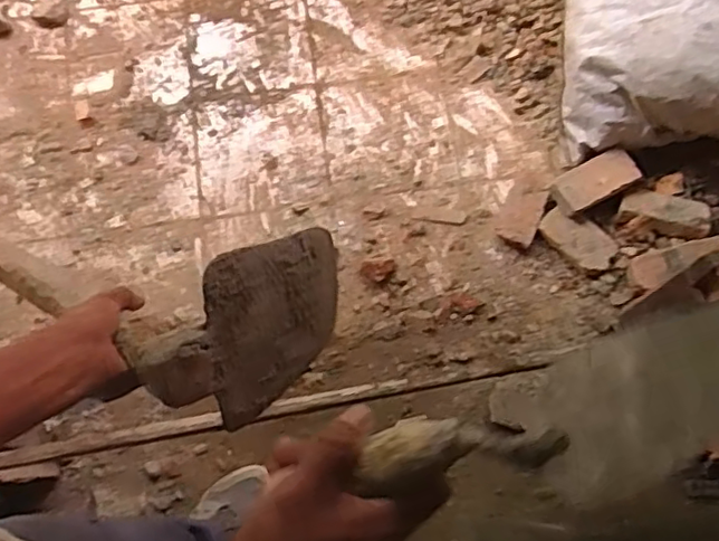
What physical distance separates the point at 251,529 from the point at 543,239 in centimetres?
117.8

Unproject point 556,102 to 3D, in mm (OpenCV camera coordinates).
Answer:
(445, -379, 1511)

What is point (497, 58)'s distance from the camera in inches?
61.07

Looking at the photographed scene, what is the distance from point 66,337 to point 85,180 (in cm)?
109.9

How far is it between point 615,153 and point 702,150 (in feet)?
0.64

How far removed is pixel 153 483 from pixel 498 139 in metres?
1.03

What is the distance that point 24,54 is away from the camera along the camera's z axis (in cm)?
159.5

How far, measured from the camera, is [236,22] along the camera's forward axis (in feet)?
5.26

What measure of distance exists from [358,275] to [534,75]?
0.62 metres

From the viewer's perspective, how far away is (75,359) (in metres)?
0.51

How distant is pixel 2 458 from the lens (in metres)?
0.91

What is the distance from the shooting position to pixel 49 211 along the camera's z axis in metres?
1.49

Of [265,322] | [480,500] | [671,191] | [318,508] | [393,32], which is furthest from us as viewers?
[393,32]

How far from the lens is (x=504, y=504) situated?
1.25 metres

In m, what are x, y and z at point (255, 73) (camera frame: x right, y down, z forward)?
(-0.246, -0.464, 1.576)

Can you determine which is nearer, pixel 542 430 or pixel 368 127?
pixel 542 430

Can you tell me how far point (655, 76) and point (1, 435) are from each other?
1259mm

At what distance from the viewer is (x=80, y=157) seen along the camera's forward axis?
152.1 cm

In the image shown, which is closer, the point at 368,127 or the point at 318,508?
the point at 318,508

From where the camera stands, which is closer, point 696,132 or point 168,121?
point 696,132

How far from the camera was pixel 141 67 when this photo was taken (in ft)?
5.17

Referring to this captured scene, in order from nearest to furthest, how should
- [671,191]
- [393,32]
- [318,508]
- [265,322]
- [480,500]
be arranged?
[318,508] → [265,322] → [480,500] → [671,191] → [393,32]

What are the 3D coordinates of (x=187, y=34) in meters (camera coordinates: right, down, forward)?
(-0.412, -0.563, 1.598)
